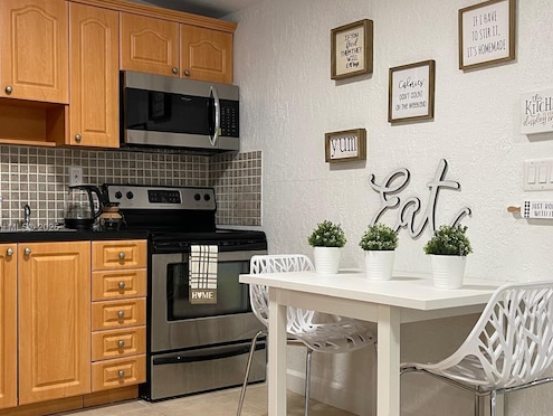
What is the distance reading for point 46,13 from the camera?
3404mm

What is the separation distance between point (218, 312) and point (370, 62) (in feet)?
5.14

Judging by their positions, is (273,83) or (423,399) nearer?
(423,399)

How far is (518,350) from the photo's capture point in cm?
206

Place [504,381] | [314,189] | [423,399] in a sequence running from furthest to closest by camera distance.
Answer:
1. [314,189]
2. [423,399]
3. [504,381]

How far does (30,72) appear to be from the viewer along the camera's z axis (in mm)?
3357

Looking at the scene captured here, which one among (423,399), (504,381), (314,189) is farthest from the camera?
(314,189)

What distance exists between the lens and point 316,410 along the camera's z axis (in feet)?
10.9

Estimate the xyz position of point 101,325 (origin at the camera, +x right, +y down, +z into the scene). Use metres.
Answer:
(-0.88, 0.59, 3.32)

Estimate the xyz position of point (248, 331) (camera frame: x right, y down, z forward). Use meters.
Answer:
(-0.16, 0.71, 3.78)

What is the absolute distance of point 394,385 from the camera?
212 centimetres

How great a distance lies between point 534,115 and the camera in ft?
8.17

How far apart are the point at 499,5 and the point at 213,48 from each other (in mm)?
1921

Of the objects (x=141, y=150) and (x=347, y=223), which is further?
(x=141, y=150)

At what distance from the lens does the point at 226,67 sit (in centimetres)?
413

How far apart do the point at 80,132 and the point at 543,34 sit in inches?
90.2

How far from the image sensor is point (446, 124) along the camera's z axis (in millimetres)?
2847

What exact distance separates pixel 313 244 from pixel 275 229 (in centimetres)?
102

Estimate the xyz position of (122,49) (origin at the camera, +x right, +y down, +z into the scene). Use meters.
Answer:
(-0.85, -0.87, 3.67)

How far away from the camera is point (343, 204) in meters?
3.36

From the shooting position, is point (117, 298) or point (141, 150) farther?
point (141, 150)

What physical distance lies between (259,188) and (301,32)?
92 cm

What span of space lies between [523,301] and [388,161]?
3.55 ft
